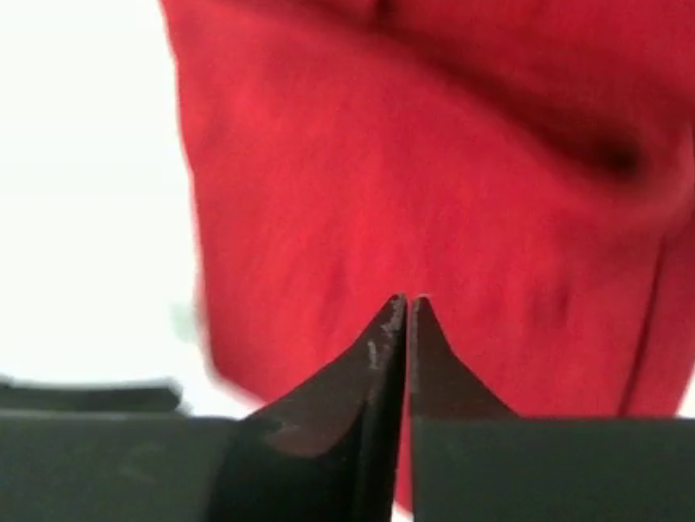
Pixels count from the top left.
(1) Is the arm lined up on the shirt at 435,171, give or take 1.7 cm?
1. Yes
2. No
Solution: 2.
(2) Compute the distance along the gripper's forward axis from the finger tips to the shirt at 435,171.
1. 8.7 cm
2. 5.5 cm
3. 13.7 cm
Solution: 1.
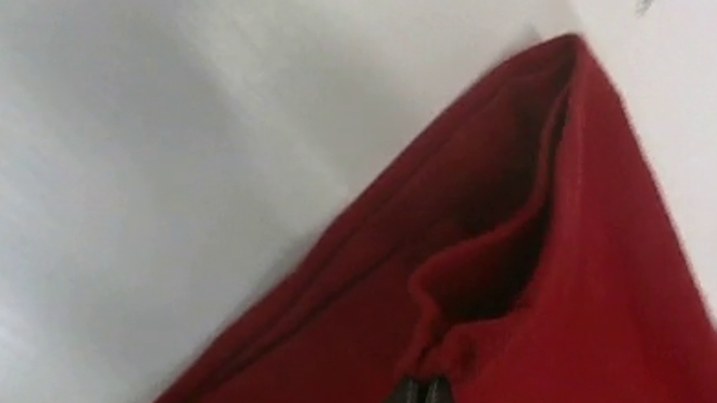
(3) Compute the distance along the gripper's forward axis from the finger tips to the cloth at 598,339.
1. 5.6 cm
2. 8.2 cm
Solution: 1.
